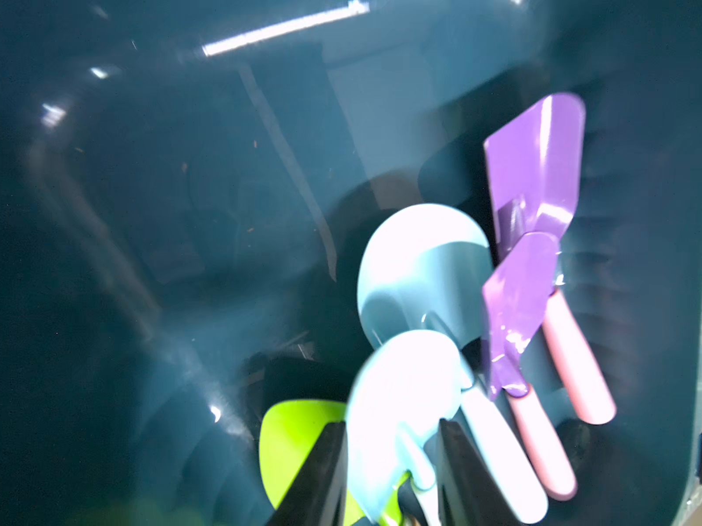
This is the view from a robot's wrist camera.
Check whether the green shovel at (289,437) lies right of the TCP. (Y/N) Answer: N
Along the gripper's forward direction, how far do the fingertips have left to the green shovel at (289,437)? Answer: Around 0.016 metres
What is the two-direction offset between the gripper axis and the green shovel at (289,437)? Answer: Left: 0.042 metres, then down: 0.025 metres
